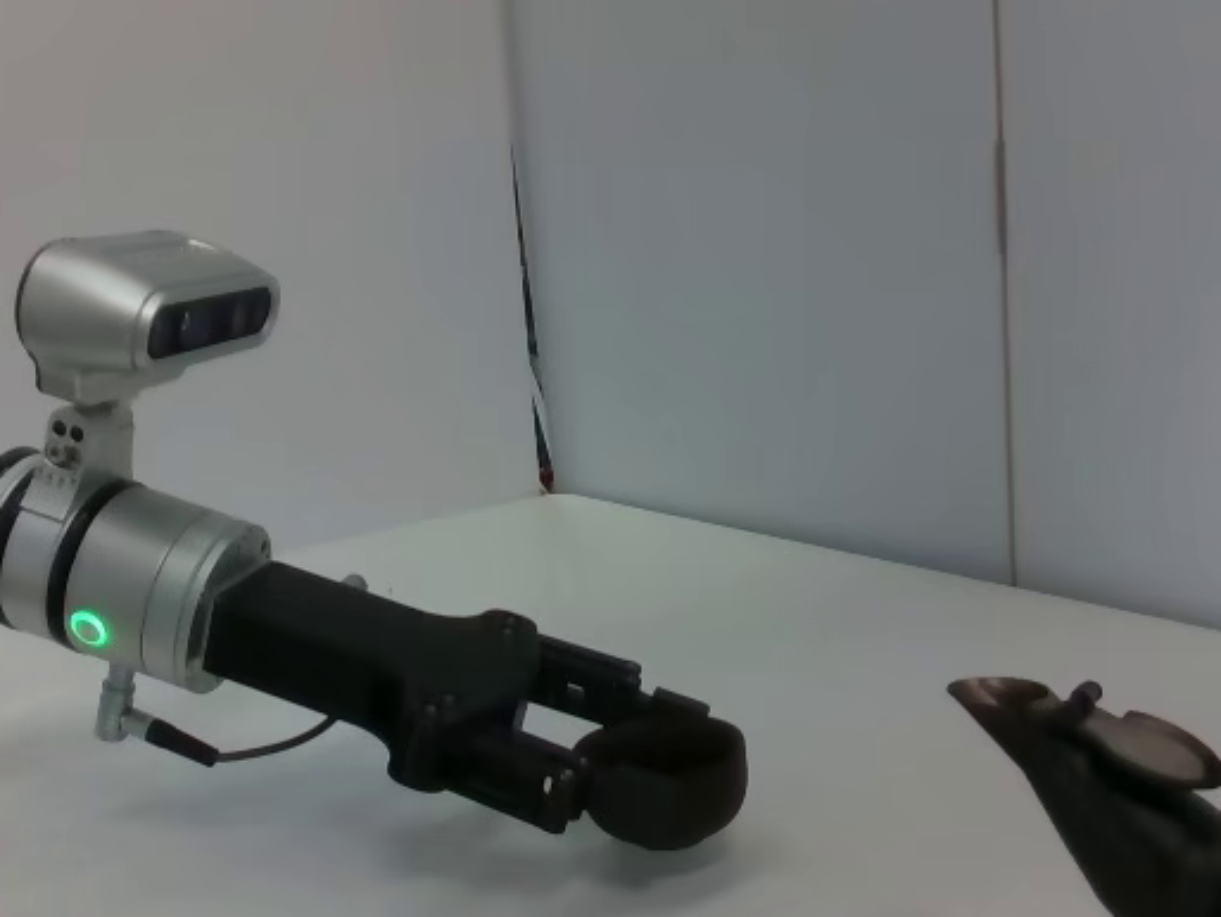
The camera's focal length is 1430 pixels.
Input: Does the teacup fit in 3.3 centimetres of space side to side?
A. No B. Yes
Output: A
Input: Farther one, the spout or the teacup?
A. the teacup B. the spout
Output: A
